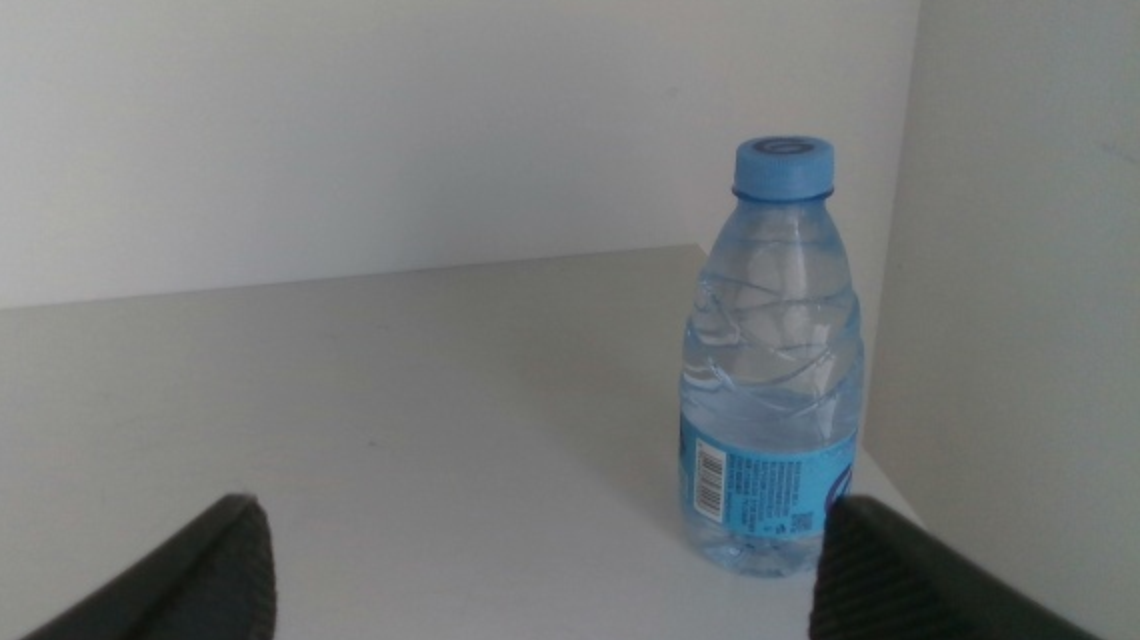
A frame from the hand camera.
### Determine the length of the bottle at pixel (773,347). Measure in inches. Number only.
6.4

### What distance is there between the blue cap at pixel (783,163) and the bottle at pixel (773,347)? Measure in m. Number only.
0.063

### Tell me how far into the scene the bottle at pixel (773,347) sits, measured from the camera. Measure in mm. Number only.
315

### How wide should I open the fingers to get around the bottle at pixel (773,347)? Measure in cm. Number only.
6.2

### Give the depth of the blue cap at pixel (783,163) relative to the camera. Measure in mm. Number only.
299

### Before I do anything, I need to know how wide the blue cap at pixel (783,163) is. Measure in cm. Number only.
3.1

